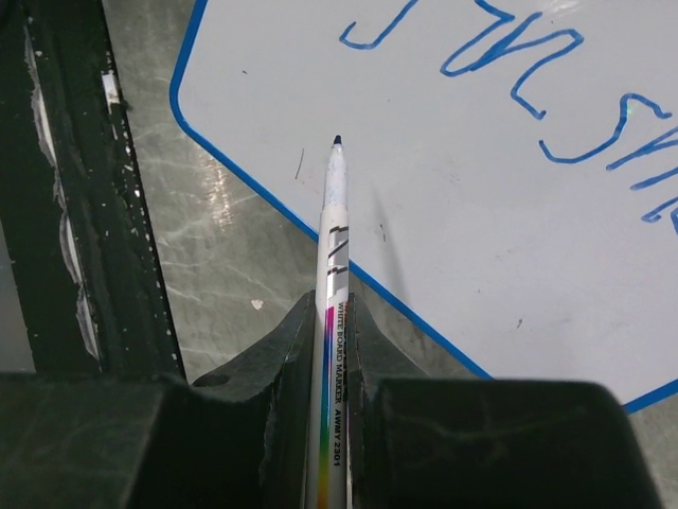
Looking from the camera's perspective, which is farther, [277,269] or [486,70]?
[277,269]

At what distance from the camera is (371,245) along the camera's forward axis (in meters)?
0.225

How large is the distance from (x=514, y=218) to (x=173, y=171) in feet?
0.940

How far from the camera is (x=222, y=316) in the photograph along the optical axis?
35.3 centimetres

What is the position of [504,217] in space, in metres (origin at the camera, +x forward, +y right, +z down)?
(0.190, 0.072, -0.016)

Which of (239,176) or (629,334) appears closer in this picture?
(629,334)

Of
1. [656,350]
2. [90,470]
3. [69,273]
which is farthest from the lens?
[69,273]

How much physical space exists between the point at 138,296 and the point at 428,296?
0.254 meters

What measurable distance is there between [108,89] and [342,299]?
0.346 metres

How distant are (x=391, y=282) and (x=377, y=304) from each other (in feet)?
0.429

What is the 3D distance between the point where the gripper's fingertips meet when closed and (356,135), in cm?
9.1

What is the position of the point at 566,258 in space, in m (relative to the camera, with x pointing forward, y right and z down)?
(0.187, 0.099, 0.003)

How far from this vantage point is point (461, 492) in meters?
0.029

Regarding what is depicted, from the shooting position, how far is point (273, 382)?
0.075 meters

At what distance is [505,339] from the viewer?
220 mm

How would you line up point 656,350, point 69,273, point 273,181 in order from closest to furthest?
1. point 656,350
2. point 273,181
3. point 69,273

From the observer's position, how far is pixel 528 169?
0.579ft

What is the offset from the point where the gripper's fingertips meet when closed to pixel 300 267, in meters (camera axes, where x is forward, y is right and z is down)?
(0.208, -0.035, -0.005)

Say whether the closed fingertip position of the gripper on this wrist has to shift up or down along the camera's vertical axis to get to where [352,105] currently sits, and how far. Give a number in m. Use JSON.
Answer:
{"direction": "up", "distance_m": 0.087}

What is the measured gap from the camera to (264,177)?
0.234 m

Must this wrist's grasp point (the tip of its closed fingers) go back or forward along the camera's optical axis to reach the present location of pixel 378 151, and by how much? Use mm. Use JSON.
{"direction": "forward", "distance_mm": 50}

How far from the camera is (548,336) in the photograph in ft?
0.682

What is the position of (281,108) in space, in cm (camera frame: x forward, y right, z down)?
(21.0, -3.3, -7.3)

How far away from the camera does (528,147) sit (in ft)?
0.567

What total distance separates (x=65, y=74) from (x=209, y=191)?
16.0cm

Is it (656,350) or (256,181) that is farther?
(256,181)

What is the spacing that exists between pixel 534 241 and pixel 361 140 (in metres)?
0.093
